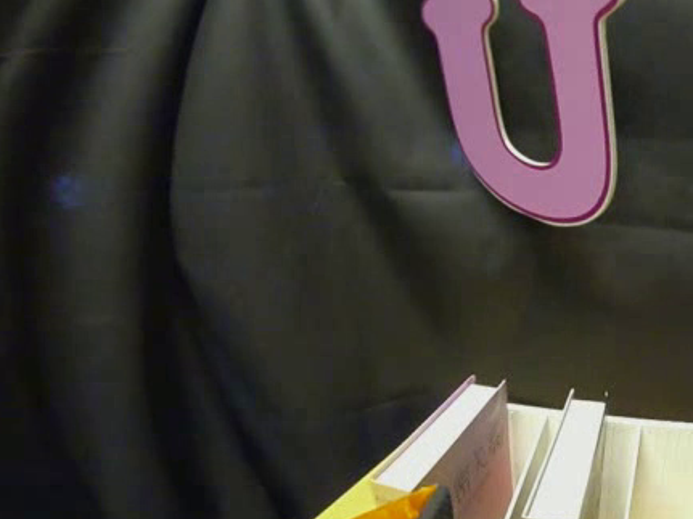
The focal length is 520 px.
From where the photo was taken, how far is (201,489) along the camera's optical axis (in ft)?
2.446

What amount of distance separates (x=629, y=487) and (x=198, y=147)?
0.694 meters

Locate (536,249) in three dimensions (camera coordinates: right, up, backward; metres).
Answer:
(0.204, 0.012, -0.527)

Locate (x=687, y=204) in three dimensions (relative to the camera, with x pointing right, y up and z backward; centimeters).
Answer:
(31.4, 6.3, -40.1)

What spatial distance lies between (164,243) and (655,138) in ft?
2.082

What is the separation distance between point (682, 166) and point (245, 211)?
54.5cm

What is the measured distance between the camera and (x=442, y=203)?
59.2 centimetres

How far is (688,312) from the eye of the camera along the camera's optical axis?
0.426 metres

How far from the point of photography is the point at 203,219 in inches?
28.08

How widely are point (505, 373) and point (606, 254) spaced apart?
0.217 meters

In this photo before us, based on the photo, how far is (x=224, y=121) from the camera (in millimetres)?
690

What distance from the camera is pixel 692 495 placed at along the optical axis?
0.328 meters

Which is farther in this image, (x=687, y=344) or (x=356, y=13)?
(x=356, y=13)

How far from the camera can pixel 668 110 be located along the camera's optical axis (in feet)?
1.290

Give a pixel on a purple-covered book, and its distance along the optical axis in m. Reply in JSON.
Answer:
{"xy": [465, 468], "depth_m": 0.316}

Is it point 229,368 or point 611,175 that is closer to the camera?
point 611,175

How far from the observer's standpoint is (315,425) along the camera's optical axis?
2.436 feet

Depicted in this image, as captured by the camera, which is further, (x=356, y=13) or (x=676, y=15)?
(x=356, y=13)
